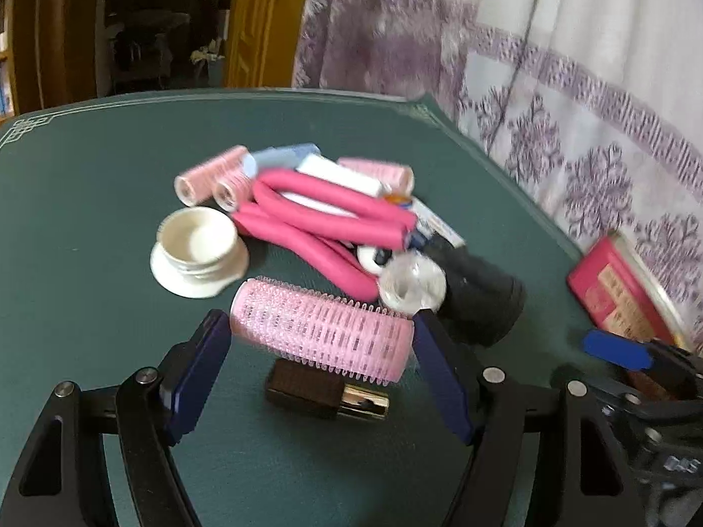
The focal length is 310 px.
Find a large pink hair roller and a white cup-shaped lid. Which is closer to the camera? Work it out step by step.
Large pink hair roller: pixel (328, 333), depth ≈ 10.8 cm
White cup-shaped lid: pixel (194, 237), depth ≈ 19.6 cm
Comparison: 10.8 < 19.6
Answer: large pink hair roller
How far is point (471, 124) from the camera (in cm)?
46.6
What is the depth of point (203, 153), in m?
0.29
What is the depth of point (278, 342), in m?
0.11
